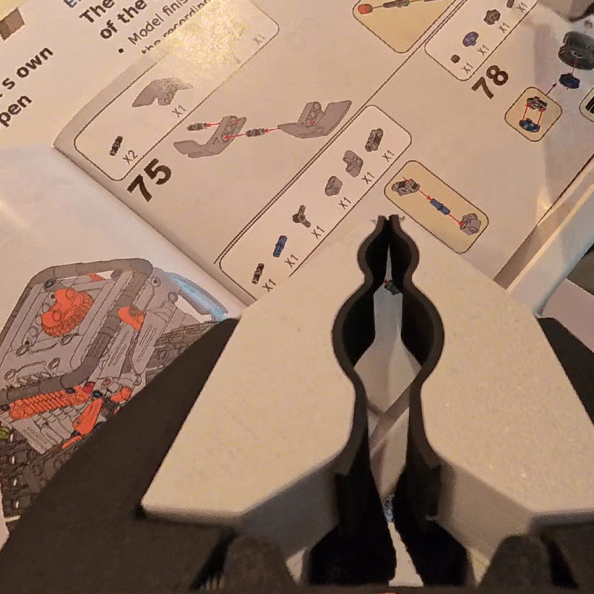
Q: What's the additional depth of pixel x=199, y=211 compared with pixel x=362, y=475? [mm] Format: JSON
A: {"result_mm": 74}
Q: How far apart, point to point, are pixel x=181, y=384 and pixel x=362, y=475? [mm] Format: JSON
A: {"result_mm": 32}
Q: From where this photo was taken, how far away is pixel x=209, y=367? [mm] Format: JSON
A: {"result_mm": 89}
